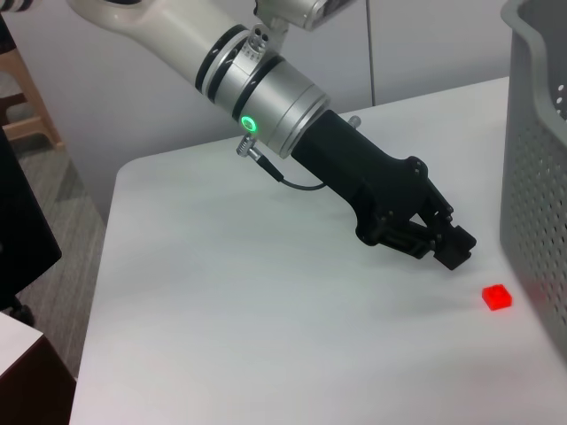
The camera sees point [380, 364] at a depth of 371 mm.
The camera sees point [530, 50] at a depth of 297 mm.
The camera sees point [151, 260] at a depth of 496 mm.
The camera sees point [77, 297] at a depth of 1526 mm.
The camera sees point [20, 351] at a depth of 708 mm.
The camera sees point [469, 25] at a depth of 630 mm.
